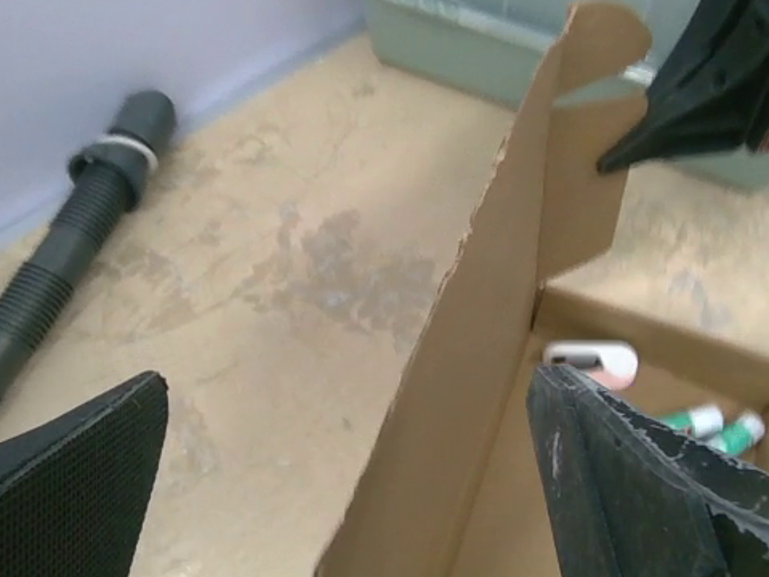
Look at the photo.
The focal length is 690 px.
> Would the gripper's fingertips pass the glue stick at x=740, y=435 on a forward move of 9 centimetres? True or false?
False.
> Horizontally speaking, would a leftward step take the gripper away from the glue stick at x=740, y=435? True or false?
True.
